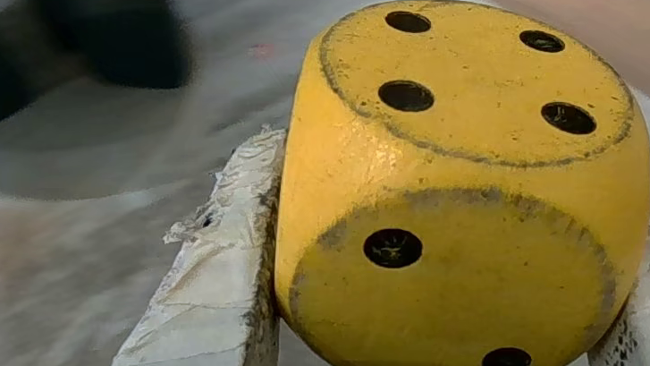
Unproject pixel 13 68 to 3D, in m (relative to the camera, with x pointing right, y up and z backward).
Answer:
(-0.687, 0.254, -1.331)

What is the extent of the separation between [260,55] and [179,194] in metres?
0.424

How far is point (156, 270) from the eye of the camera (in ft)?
3.124

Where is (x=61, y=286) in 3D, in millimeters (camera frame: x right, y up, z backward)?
(-424, -168, -966)

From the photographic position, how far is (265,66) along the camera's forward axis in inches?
51.14

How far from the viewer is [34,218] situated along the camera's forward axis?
1.085 m

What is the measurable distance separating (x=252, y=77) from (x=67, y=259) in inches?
20.81

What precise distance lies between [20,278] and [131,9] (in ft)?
1.752

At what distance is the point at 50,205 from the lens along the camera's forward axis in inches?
43.48

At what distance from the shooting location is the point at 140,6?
1146 mm

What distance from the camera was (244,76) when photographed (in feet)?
4.212

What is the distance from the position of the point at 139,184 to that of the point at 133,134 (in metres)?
0.152

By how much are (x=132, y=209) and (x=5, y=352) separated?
29.3 centimetres

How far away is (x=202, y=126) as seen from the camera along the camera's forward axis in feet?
3.899

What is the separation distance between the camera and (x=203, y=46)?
1397mm

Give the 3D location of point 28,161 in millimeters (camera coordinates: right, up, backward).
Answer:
(-592, 43, -1203)

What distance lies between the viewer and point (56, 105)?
132.5 centimetres
